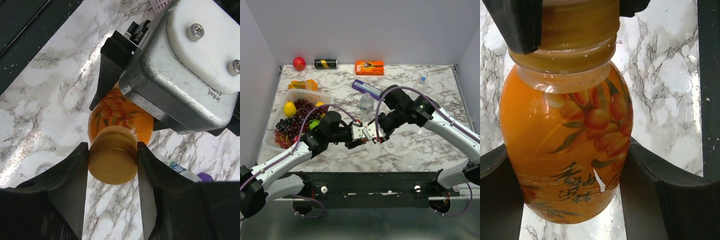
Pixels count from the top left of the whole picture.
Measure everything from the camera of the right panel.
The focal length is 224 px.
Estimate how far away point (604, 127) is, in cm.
8.6
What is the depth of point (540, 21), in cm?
5.5
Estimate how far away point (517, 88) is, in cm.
8.0
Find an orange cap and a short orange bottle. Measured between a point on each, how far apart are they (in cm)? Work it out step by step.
Orange cap: at (576, 18), depth ~ 6.0 cm
Short orange bottle: at (565, 137), depth ~ 8.0 cm
Gap across the image ~ 3.5 cm
Depth gap = 8.0 - 6.0 = 2.0 cm
Straight-line distance = sqrt(gap across the image**2 + depth gap**2) = sqrt(3.5**2 + 2.0**2) = 4.0 cm
